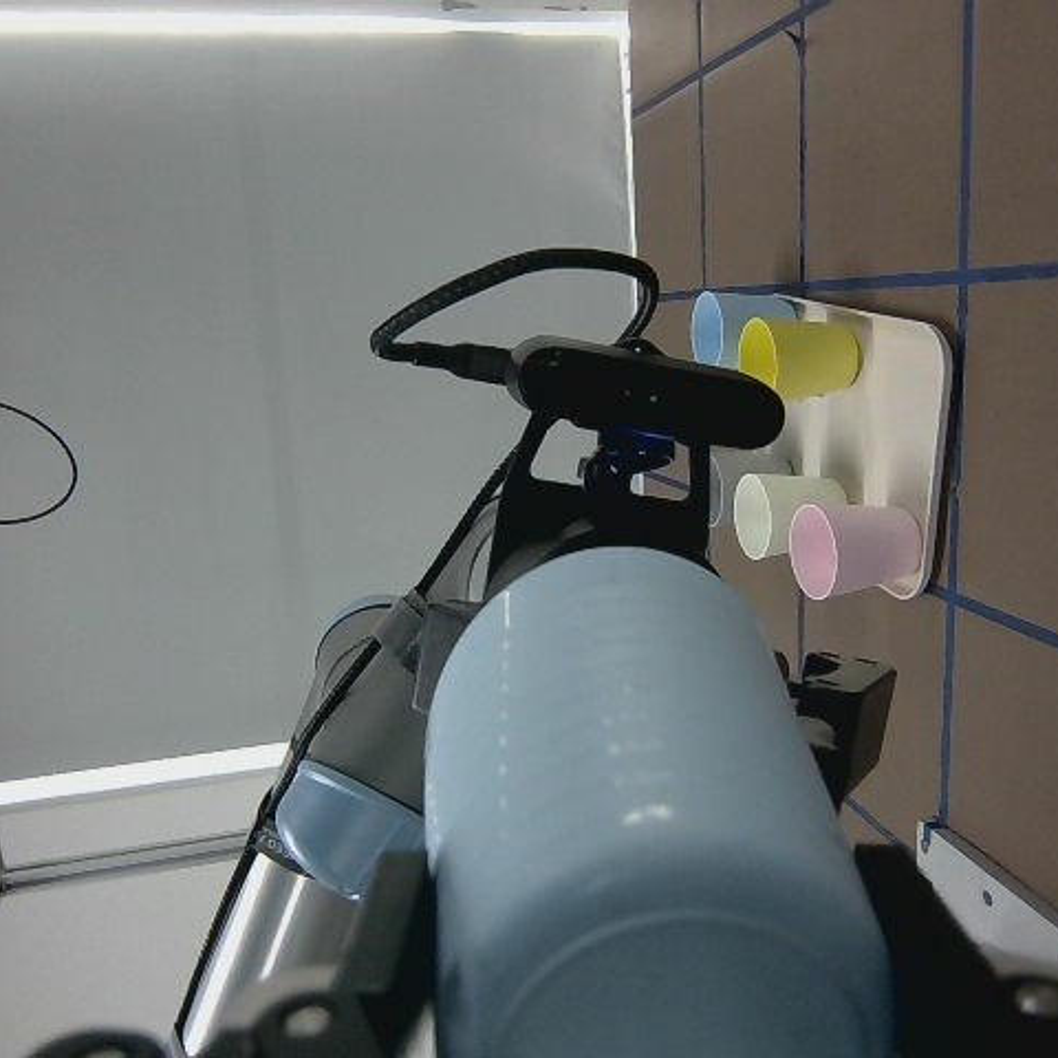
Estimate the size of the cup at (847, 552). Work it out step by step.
True size ~ 10.3 cm
Opposite edges: (792, 552), (922, 552)
Size in pixels = 922 - 792 = 130 px
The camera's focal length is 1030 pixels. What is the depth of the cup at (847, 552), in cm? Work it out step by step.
Distance = focal length * true size / size in pixels = 1030 * 10.3 / 130 = 81.6 cm
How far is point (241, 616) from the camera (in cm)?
215.3
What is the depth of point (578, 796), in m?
0.134
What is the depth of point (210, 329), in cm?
201.7
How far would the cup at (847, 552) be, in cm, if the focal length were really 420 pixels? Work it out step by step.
Distance = focal length * true size / size in pixels = 420 * 10.3 / 130 = 33.3 cm
